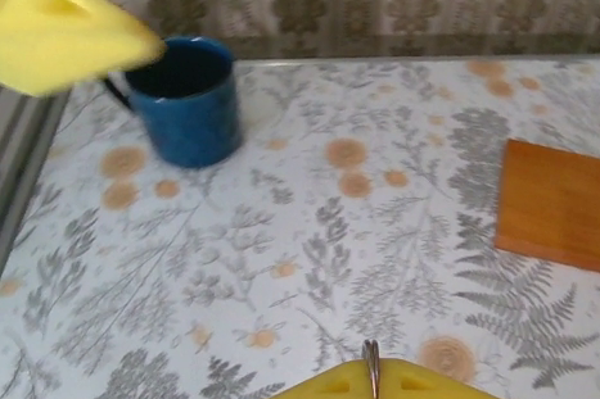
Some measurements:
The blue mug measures 3.4 in across.
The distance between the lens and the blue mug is 15.4 in.
